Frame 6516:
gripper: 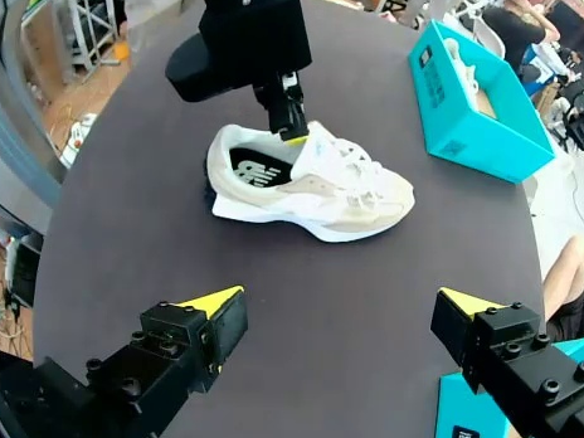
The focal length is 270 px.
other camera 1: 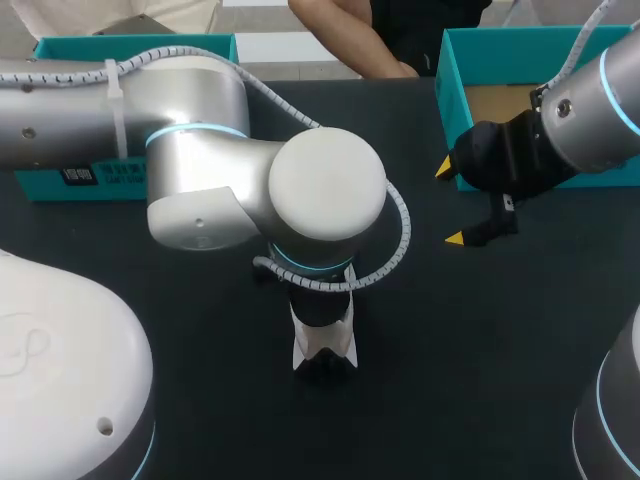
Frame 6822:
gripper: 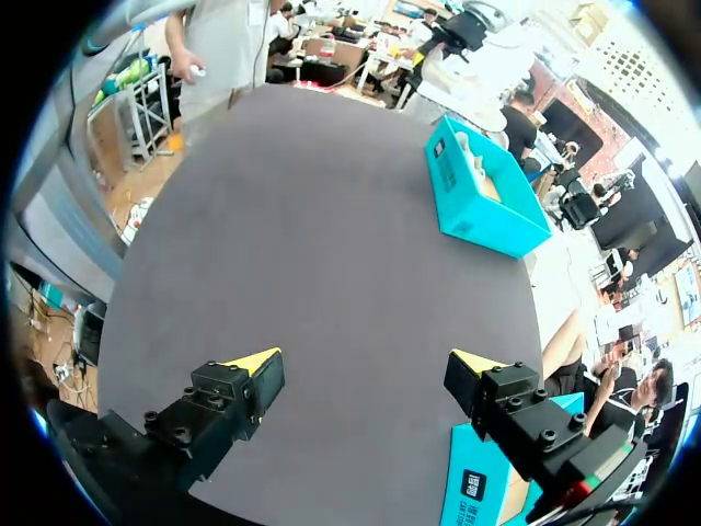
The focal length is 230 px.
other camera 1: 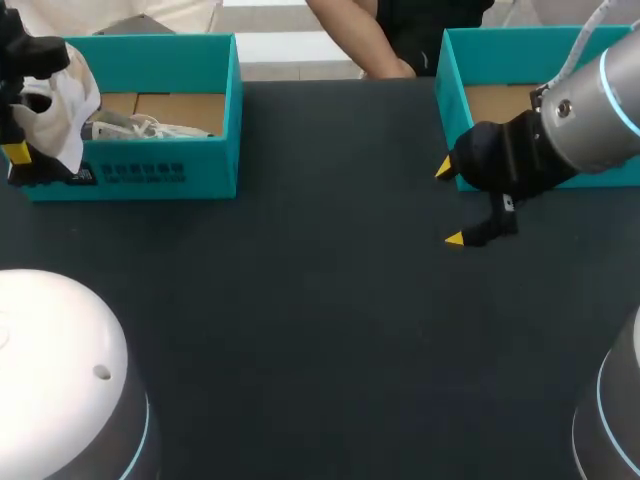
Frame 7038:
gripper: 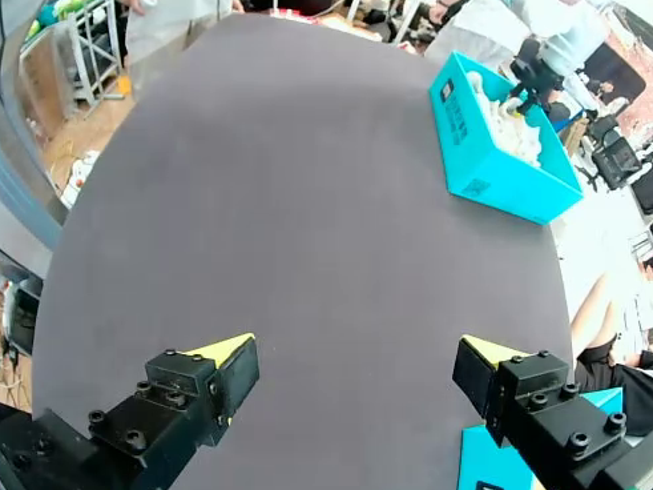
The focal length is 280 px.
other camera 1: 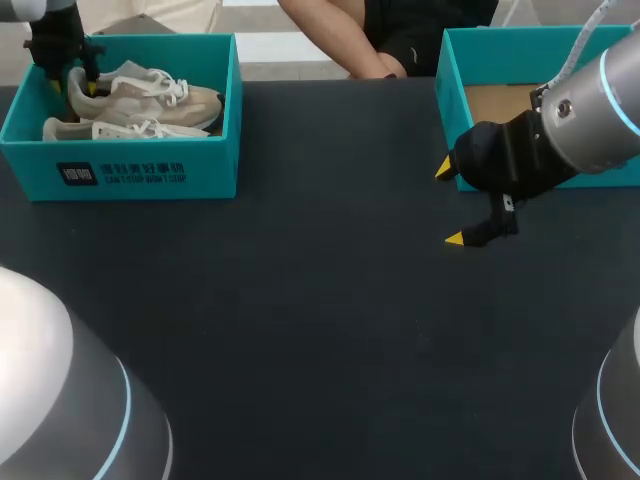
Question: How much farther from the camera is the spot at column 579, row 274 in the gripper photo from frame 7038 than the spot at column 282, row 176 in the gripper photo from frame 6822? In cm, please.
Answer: 59.9

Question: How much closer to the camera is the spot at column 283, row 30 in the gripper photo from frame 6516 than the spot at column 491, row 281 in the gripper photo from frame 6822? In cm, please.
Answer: 36.2

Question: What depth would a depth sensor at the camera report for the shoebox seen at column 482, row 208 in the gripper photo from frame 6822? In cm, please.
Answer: 42.1

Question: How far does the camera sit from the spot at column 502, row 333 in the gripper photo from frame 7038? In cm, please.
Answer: 38.4

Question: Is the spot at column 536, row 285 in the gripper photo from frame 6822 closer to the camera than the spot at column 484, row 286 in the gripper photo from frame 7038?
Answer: no

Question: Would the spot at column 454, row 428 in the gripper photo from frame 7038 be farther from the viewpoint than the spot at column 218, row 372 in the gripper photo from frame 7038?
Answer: yes

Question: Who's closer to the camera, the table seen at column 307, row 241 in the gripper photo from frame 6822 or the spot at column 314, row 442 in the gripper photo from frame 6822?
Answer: spot at column 314, row 442 in the gripper photo from frame 6822

